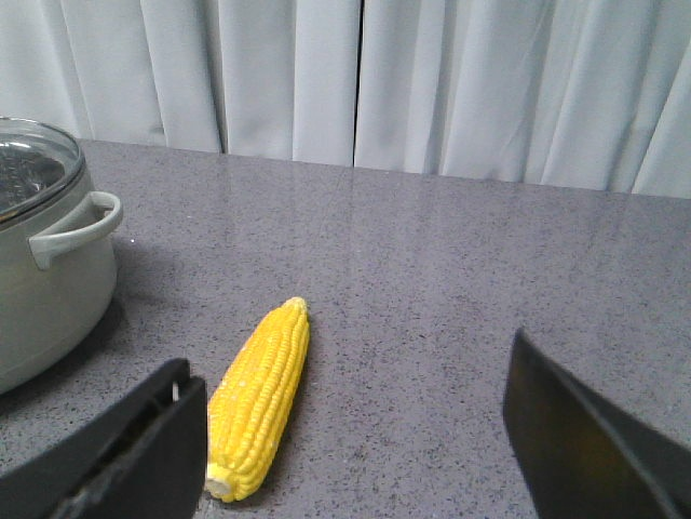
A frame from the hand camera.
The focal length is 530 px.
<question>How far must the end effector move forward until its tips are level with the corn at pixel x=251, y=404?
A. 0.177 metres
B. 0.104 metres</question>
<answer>A.</answer>
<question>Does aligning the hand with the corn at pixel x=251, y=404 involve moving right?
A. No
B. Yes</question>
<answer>A.</answer>
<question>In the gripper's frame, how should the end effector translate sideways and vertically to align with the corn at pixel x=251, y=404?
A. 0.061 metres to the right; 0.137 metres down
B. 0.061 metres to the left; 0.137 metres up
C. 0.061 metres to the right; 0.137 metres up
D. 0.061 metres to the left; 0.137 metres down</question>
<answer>D.</answer>
